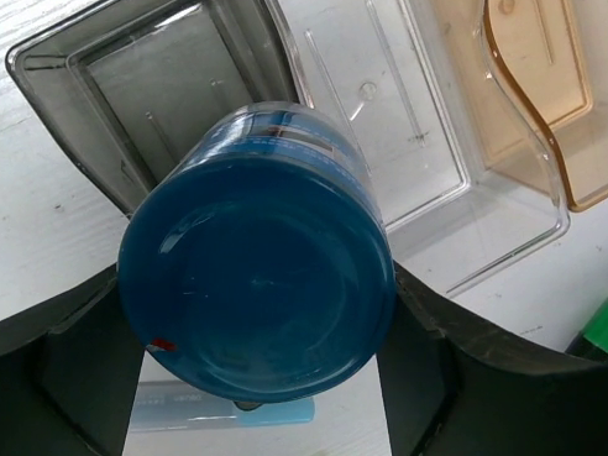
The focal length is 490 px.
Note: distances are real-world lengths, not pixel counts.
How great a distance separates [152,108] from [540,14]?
197mm

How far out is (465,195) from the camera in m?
0.270

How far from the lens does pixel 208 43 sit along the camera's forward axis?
0.209 meters

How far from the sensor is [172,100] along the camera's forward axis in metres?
0.213

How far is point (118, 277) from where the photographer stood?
4.40 inches

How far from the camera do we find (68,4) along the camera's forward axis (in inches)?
7.47

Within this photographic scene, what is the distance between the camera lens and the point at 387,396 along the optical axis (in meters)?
0.124

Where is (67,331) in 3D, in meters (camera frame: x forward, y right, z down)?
(0.087, -0.043, 0.019)

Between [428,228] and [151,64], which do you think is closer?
[151,64]

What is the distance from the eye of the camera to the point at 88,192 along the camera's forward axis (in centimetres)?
21.7

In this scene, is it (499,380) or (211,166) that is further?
(211,166)

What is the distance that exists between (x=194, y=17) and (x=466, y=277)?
0.204 meters

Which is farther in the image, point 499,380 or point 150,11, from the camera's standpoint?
point 150,11

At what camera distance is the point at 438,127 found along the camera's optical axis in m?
0.252

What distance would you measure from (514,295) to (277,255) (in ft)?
0.788

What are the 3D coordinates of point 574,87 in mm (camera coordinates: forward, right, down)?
(264, 145, -76)

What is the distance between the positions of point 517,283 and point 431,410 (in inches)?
9.36

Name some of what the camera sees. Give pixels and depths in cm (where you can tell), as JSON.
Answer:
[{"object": "clear bin", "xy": [368, 56]}, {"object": "small blue round roll", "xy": [257, 272], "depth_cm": 10.8}, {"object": "dark grey bin", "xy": [160, 74], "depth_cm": 20.8}, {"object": "tan bin", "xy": [566, 79], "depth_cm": 26.1}]
